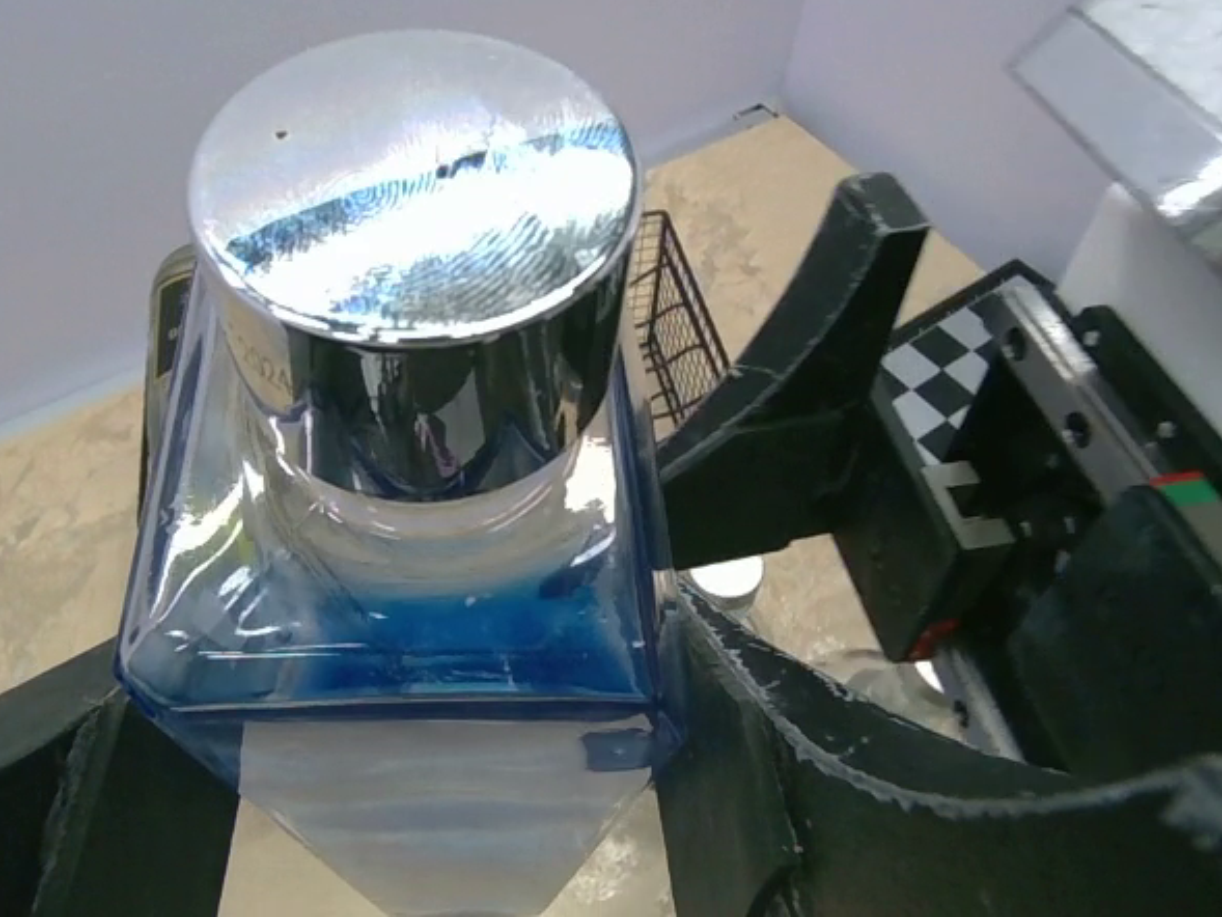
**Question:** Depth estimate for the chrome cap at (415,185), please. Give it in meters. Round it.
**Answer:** approximately 0.06 meters

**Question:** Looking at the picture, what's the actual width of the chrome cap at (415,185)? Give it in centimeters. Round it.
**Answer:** approximately 3 centimeters

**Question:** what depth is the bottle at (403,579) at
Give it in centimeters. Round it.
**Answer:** approximately 8 centimeters

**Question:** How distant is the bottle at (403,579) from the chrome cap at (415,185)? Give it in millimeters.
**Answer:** approximately 35 millimeters

